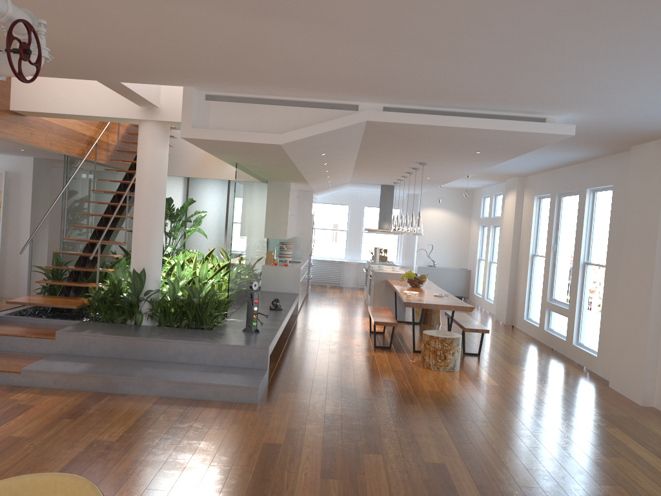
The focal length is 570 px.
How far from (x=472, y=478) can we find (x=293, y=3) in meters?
3.11

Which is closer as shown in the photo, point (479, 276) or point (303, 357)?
point (303, 357)

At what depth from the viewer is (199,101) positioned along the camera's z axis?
16.8 ft

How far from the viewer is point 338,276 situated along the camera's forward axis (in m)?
15.0

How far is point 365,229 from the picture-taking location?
11972mm

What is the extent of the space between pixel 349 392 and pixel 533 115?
307 cm

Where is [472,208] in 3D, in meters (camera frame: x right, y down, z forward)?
(3.55, -0.98, 14.32)

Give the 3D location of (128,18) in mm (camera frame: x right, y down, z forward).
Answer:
(-1163, -1323, 3299)

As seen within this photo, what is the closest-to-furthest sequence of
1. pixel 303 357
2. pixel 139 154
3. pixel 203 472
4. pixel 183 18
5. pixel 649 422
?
pixel 183 18
pixel 203 472
pixel 649 422
pixel 139 154
pixel 303 357

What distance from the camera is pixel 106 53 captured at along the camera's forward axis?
4.08 m

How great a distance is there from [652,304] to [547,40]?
3.71m

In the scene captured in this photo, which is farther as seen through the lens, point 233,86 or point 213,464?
point 233,86

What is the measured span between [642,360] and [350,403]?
3068mm

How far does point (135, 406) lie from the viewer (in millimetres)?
4701

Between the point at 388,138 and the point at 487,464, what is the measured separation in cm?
326

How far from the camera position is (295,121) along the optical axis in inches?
201

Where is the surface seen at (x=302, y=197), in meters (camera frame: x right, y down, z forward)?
(-0.60, -1.09, 12.32)

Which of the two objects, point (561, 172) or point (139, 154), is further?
point (561, 172)

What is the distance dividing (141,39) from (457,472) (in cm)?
353

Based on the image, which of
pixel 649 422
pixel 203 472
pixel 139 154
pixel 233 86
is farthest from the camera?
pixel 139 154

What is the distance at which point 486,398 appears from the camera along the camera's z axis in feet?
18.6

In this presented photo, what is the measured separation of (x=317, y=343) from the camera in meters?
7.69

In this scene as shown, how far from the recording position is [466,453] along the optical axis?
166 inches
